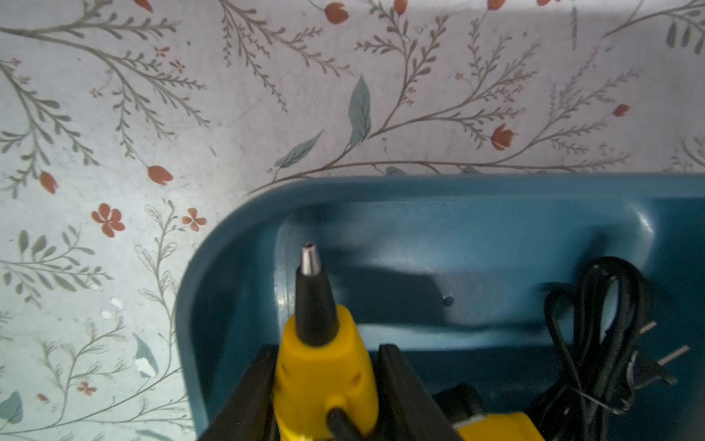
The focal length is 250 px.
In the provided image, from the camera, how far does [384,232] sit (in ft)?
0.427

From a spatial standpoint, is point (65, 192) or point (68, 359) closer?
point (65, 192)

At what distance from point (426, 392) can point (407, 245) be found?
0.073 metres

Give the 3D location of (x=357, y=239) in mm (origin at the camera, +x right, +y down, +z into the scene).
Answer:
(8, 10, 131)

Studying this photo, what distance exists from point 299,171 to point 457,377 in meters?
0.155

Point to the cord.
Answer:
[595, 323]

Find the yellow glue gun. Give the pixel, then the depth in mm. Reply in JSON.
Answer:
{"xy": [325, 372], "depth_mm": 69}

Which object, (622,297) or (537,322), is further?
(537,322)

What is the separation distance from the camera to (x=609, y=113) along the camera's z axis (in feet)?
0.387

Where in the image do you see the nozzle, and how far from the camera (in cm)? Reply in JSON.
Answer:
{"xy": [310, 259], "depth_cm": 7.0}

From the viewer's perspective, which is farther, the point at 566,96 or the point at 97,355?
the point at 97,355

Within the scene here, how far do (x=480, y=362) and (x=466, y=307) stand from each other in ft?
0.136

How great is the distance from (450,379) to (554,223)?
0.352ft

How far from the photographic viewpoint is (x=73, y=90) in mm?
111

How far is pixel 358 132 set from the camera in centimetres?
11.9

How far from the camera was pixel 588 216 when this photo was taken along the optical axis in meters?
0.129

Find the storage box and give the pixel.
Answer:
(419,186)

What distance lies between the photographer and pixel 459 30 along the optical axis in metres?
0.107

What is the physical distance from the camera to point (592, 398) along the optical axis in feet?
0.399

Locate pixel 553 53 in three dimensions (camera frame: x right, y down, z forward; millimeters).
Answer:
(95, -69, 110)

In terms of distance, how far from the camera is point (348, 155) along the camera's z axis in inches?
4.81
